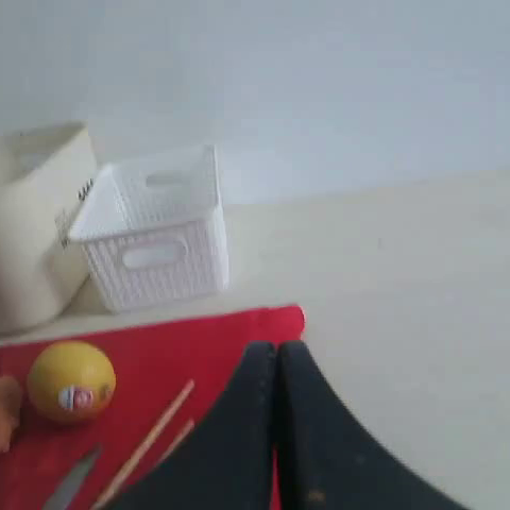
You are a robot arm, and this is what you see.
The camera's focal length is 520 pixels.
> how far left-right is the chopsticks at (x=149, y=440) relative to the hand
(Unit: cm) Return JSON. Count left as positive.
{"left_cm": 8.7}
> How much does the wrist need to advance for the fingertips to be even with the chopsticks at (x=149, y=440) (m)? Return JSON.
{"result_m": 0.199}
